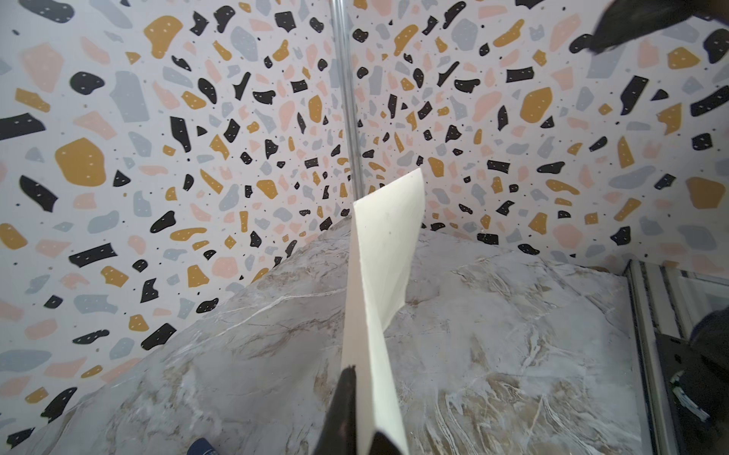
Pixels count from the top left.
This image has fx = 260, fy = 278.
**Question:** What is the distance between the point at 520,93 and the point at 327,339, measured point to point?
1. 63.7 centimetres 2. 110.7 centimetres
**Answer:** 1.

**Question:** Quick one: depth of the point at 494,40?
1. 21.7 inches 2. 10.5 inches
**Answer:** 1.

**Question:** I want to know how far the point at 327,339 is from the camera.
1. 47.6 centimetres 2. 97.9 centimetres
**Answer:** 1.

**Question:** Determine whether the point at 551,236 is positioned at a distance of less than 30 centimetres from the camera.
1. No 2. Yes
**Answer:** 1.

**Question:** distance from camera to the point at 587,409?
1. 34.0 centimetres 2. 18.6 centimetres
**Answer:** 1.

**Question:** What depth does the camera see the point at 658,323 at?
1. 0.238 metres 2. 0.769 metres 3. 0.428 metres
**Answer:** 3.

